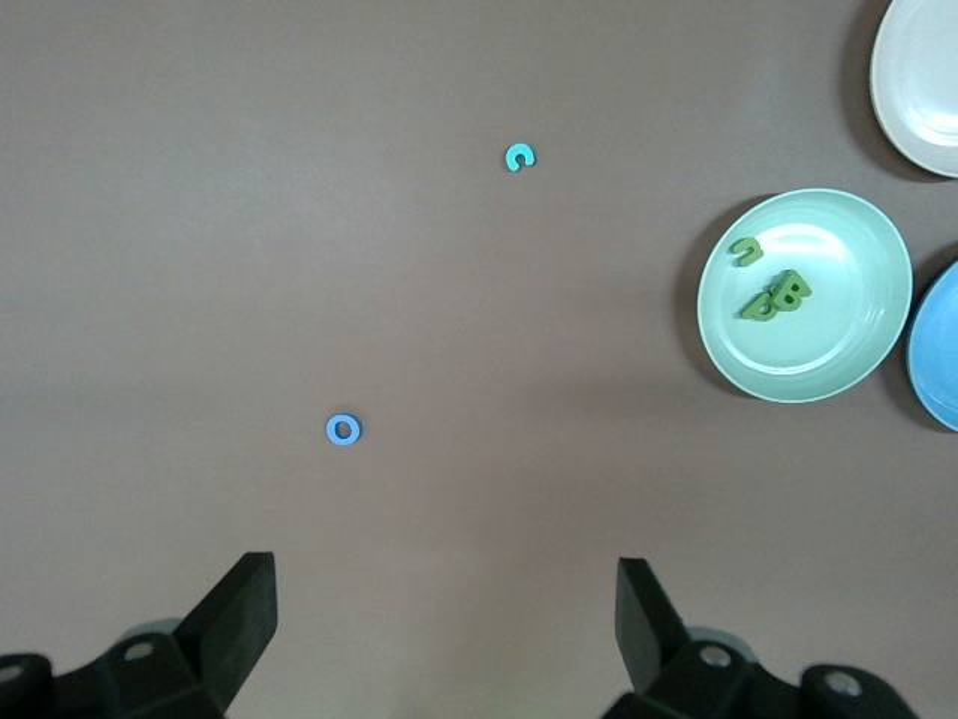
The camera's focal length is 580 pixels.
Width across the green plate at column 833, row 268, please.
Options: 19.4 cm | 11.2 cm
19.4 cm
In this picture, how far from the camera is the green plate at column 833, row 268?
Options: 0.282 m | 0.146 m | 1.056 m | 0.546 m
0.546 m
